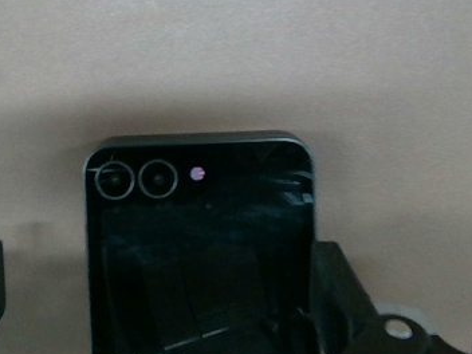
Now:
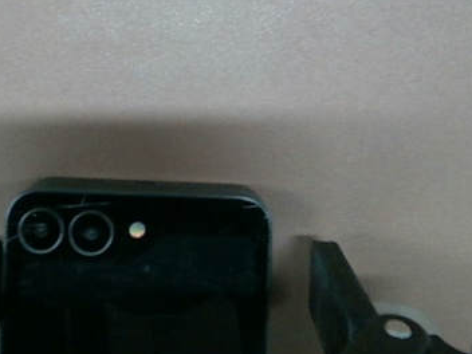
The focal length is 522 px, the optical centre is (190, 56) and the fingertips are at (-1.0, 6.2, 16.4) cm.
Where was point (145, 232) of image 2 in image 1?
[204, 174]
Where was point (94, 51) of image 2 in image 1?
[138, 22]
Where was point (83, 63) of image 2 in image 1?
[130, 34]
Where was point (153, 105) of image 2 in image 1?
[195, 65]
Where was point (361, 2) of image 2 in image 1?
out of view
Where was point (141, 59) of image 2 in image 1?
[180, 25]
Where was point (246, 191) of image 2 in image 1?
[288, 134]
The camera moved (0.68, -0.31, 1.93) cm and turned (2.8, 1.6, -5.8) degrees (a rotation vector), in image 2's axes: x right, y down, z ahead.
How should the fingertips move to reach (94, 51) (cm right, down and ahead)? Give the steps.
Match in image 1: (138, 22)
Lens distortion: small
Without the rotation = (138, 22) rotated by (-2.8, -1.6, 5.8) degrees = (126, 42)
Shift in x = 126 - 94 = 32 px
Pixels from centre = 126 - 190 = -64 px
Depth = (focal length * move right - pixels from centre * move ahead) / shift = (522 * 0.68 - (-64) * 1.93) / 32 = (354.96 - (-123.52)) / 32 = 478.48 / 32 = 15.0 cm
Right of the camera = (x - centre x) * depth / focal length = (94 - 190) * 15.0 / 522 = -2.8 cm
Down from the camera = (y - centre y) * depth / focal length = (51 - 56) * 15.0 / 522 = -0.1 cm
From the fingertips = (right, down, depth) - fingertips = (-2.8, -0.1, 15.0) - (-1.0, 6.2, 16.4) = (-1.8, -6.3, -1.4) cm
Is that point where the fingertips would close? no
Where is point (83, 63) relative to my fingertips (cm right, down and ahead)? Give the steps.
Match in image 1: (130, 34)
Lens distortion: small
Without the rotation = (130, 34) rotated by (-2.8, -1.6, 5.8) degrees = (117, 53)
Shift in x = 117 - 83 = 34 px
Pixels from centre = 117 - 190 = -73 px
Depth = (focal length * move right - pixels from centre * move ahead) / shift = (522 * 0.68 - (-73) * 1.93) / 34 = (354.96 - (-140.89)) / 34 = 495.85 / 34 = 14.6 cm
Right of the camera = (x - centre x) * depth / focal length = (83 - 190) * 14.6 / 522 = -3.0 cm
Down from the camera = (y - centre y) * depth / focal length = (63 - 56) * 14.6 / 522 = 0.2 cm
From the fingertips = (right, down, depth) - fingertips = (-3.0, 0.2, 14.6) - (-1.0, 6.2, 16.4) = (-2.0, -6.0, -1.8) cm
Is that point where the fingertips would close? no
